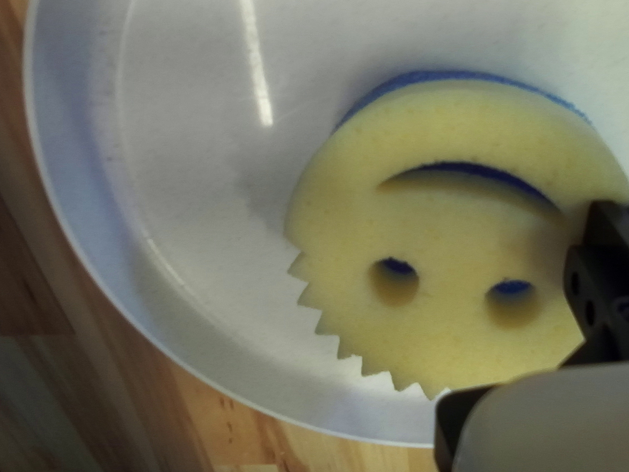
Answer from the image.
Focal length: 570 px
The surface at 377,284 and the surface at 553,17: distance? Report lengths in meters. 0.094 meters.
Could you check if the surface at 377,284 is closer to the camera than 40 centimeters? Yep.
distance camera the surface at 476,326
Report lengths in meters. 0.166 meters.
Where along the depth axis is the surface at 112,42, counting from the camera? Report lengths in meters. 0.183 meters.
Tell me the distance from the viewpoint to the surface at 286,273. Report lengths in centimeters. 22.9 centimeters.
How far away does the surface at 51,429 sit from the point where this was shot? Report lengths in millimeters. 309 millimeters.
